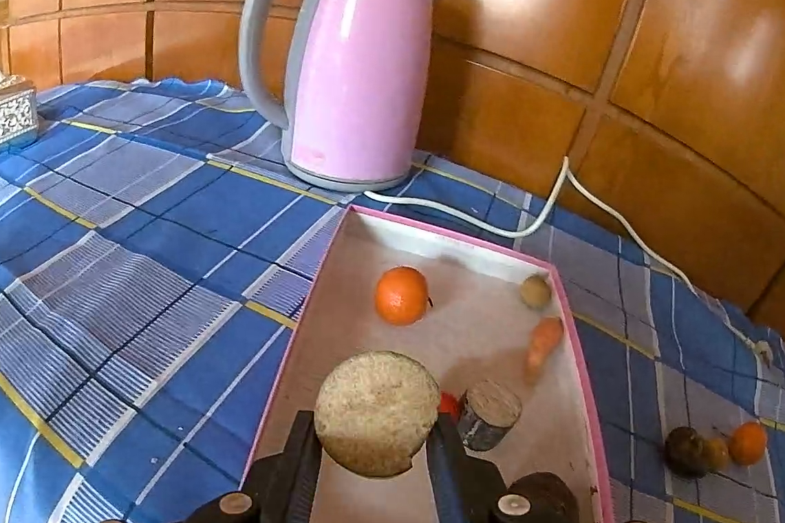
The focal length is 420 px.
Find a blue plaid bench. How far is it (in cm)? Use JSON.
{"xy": [100, 273], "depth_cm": 27.7}
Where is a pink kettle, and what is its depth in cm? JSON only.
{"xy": [355, 73], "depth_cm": 33.9}
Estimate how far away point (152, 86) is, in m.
0.619
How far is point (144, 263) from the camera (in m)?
0.294
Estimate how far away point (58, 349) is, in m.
0.217
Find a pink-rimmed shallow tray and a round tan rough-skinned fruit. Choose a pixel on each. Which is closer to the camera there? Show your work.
Pink-rimmed shallow tray: pixel (588, 420), depth ≈ 23.1 cm
Round tan rough-skinned fruit: pixel (379, 414), depth ≈ 10.2 cm
Depths: 10.2 < 23.1
Closer to the camera: round tan rough-skinned fruit
